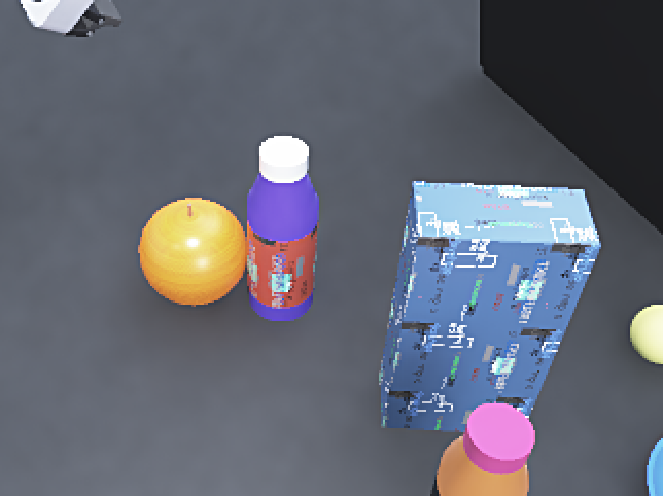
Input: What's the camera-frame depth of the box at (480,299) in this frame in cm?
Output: 42.9
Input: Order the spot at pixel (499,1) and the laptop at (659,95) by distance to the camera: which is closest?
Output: laptop at (659,95)
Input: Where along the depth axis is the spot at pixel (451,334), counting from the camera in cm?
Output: 45.0
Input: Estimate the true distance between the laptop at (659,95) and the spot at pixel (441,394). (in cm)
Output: 27.0
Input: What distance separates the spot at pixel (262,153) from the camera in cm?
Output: 49.2
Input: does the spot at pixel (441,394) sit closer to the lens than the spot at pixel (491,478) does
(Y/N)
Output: N
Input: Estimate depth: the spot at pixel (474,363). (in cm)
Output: 46.9
